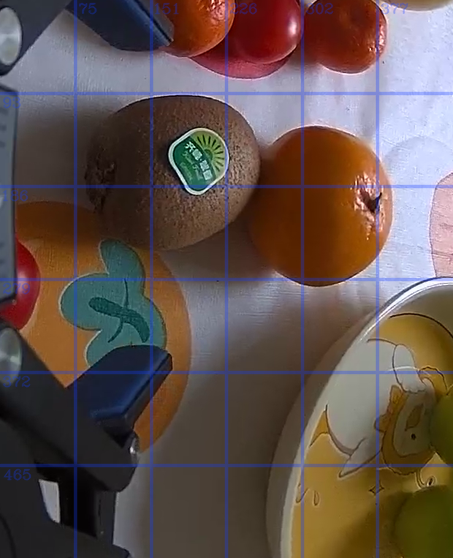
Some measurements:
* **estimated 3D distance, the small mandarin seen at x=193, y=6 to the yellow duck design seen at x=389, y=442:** 8.9 in
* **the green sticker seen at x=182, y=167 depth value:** 5.8 in
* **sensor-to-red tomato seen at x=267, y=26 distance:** 7.6 in
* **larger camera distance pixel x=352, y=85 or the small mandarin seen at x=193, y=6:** pixel x=352, y=85
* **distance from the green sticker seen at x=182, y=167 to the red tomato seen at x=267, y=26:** 3.3 in
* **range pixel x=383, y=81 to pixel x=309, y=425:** 7.1 in
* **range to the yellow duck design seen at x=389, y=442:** 10.6 in
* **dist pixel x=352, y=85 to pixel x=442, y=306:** 4.8 in
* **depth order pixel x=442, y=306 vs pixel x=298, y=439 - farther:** pixel x=442, y=306
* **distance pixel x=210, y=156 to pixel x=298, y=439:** 4.3 in
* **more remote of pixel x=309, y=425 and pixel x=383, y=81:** pixel x=383, y=81
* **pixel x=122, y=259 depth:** 7.4 in
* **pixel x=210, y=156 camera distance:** 5.9 in
